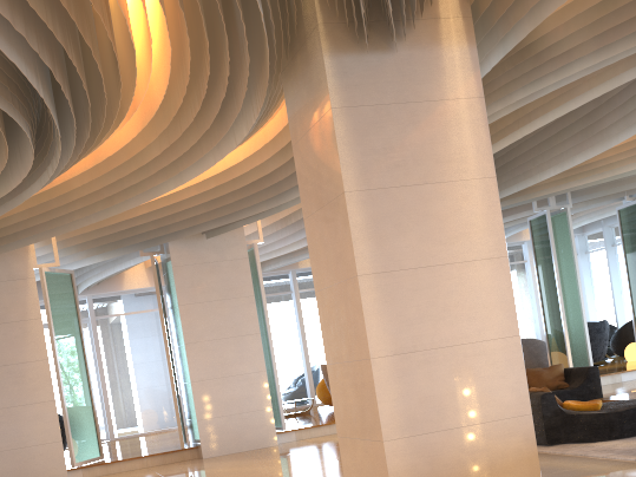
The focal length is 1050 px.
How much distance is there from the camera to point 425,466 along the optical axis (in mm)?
7717

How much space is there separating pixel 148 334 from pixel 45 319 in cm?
226

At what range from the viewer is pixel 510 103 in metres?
10.5

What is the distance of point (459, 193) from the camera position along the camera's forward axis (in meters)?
8.11

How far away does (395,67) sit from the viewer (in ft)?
26.7

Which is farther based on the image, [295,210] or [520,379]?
[295,210]

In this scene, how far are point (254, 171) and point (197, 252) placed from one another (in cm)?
354

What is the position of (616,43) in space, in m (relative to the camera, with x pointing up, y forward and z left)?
(1.67, 9.09, -2.56)

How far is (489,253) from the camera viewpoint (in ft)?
26.6

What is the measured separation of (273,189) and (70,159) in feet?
12.6

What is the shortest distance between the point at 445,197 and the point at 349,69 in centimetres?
119

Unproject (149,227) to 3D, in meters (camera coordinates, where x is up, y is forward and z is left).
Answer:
(0.15, 16.58, 2.59)

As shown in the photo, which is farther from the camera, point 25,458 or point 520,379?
point 25,458

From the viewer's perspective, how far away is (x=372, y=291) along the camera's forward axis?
7.82m

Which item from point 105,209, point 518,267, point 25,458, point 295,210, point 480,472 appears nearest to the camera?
point 480,472

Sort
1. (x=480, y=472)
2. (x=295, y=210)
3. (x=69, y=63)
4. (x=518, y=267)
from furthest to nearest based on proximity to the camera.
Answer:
(x=518, y=267)
(x=295, y=210)
(x=69, y=63)
(x=480, y=472)

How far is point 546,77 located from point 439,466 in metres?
4.06

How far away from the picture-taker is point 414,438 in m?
7.73

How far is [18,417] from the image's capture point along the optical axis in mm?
16429

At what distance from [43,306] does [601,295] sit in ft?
45.5

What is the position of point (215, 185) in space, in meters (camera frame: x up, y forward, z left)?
(0.69, 14.57, 1.38)

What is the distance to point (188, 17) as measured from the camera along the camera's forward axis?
986cm
